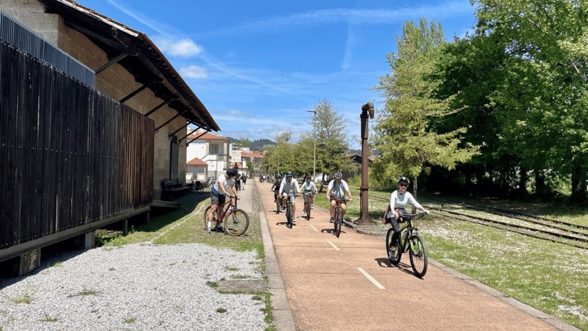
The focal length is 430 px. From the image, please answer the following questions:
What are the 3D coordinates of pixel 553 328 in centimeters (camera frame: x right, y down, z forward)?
(286, 180, 474)

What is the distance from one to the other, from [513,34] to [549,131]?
7.83 metres

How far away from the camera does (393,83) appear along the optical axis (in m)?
16.0

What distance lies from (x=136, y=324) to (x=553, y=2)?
24.7 m

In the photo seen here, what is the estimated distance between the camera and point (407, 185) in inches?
306

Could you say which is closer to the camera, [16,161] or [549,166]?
[16,161]

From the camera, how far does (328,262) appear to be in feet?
26.7

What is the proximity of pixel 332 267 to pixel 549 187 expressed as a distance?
28.0m

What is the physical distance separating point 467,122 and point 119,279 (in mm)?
28528

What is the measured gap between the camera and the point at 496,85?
26.4 m

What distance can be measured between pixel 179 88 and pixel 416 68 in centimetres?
862

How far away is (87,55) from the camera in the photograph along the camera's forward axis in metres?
11.0

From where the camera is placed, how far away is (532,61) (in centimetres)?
2078

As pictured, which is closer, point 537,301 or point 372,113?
point 537,301

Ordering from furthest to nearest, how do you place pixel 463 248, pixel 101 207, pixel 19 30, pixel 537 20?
pixel 537 20, pixel 463 248, pixel 101 207, pixel 19 30

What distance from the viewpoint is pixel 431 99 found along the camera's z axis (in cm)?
1605

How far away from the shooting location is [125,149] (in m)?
10.2

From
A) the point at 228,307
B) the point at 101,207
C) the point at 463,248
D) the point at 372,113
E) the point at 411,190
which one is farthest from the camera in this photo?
the point at 411,190

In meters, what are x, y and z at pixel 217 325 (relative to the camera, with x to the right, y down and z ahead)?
(-0.78, 1.63, 4.37)

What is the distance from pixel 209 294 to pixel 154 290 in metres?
0.72

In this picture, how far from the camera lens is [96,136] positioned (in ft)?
27.1

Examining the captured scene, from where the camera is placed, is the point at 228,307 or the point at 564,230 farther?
the point at 564,230

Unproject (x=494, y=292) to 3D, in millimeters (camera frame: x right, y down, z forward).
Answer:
(2918, 1849, 6242)
